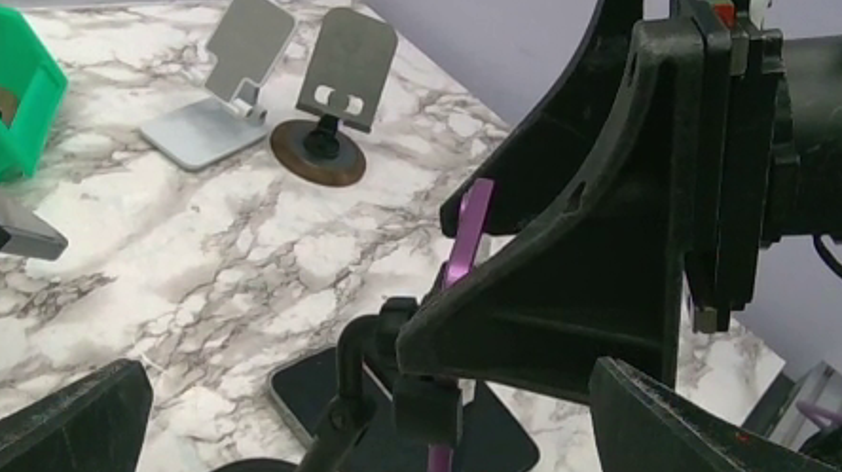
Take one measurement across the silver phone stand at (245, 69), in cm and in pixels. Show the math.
Physical size ≈ 15.5 cm
Edges: (179, 165), (286, 11)
Size in the image = √((286 - 179)² + (165 - 11)²) = 188 px
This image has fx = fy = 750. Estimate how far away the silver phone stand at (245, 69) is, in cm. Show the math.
Depth = focal length · physical size / size in the image = 750 · 15.5 / 188 = 61.8 cm
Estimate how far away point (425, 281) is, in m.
0.641
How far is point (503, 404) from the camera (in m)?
0.557
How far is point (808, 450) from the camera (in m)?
0.497
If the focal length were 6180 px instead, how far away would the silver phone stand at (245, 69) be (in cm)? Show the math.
Depth = focal length · physical size / size in the image = 6180 · 15.5 / 188 = 509.5 cm
